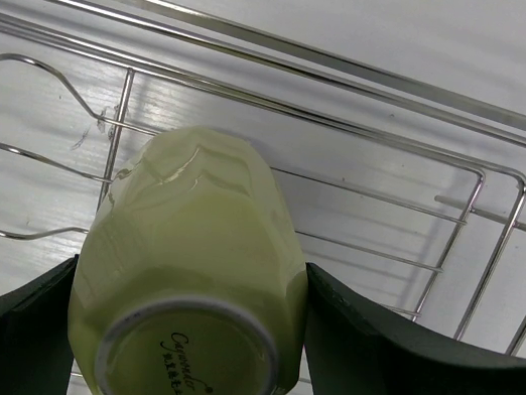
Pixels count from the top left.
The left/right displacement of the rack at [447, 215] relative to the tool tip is 15.0 cm right.
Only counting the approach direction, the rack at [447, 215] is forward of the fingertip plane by 7.6 cm.
